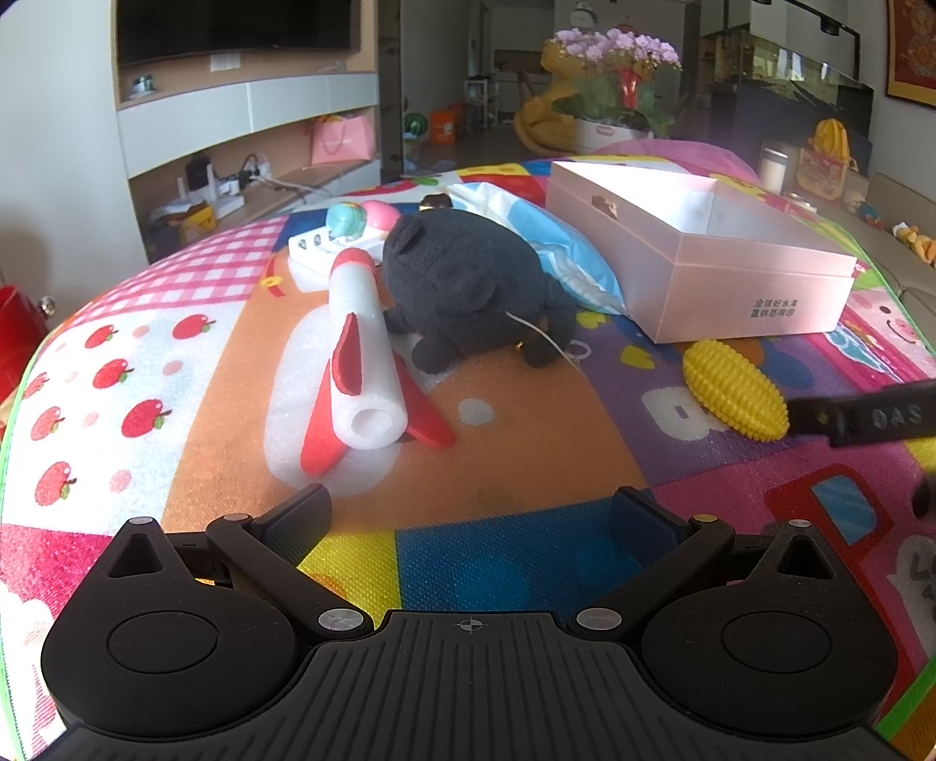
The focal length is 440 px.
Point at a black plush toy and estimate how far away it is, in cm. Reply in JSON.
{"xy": [456, 270], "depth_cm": 19.1}
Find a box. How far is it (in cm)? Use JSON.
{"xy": [703, 260], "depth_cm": 20.8}
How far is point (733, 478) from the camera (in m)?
0.162
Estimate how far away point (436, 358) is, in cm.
20.6
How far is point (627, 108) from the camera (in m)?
1.068
